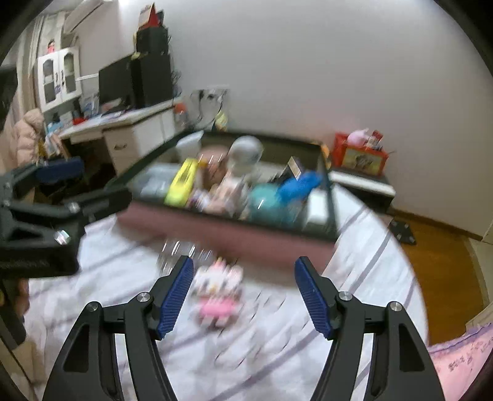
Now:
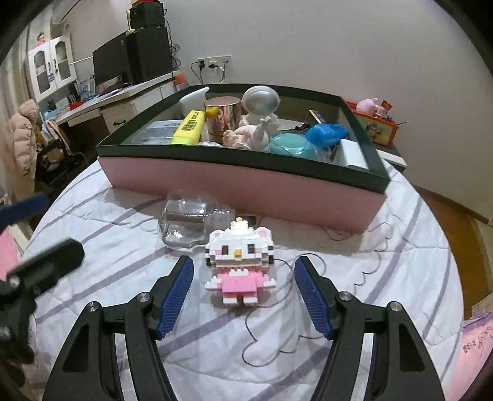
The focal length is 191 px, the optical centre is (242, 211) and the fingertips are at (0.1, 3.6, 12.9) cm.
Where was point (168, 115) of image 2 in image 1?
[166, 158]
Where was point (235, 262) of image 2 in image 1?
[213, 292]
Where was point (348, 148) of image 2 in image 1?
[315, 200]
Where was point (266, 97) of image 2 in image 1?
[249, 152]
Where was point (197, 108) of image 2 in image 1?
[192, 155]
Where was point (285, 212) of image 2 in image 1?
[256, 256]
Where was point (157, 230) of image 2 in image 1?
[156, 264]
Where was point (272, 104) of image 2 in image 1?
[254, 157]
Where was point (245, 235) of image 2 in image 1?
[221, 275]
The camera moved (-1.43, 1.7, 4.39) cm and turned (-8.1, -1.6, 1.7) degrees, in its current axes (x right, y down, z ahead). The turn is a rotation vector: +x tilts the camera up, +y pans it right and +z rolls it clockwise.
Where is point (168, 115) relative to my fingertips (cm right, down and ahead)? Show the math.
Match in image 1: (166, 158)
Lens distortion: too large to triangulate
Depth ≈ 25.9 cm
Right of the camera ≈ -11.9 cm
Down from the camera ≈ -15.3 cm
Offset = (right, down, depth) - fingertips = (-11.9, -15.3, 25.9) - (0.1, 3.6, 12.9) = (-12.0, -18.9, 13.0) cm
Between the fingers? no
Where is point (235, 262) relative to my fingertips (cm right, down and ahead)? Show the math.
Match in image 1: (213, 292)
Lens distortion: too large to triangulate
Depth ≈ 10.4 cm
Right of the camera = (x - centre x) · depth / focal length = (235 - 242) · 10.4 / 191 = -0.4 cm
Down from the camera = (y - centre y) · depth / focal length = (262 - 211) · 10.4 / 191 = 2.8 cm
Offset = (right, down, depth) - fingertips = (-0.4, 2.8, 10.4) - (0.1, 3.6, 12.9) = (-0.5, -0.8, -2.5) cm
Between the fingers? maybe
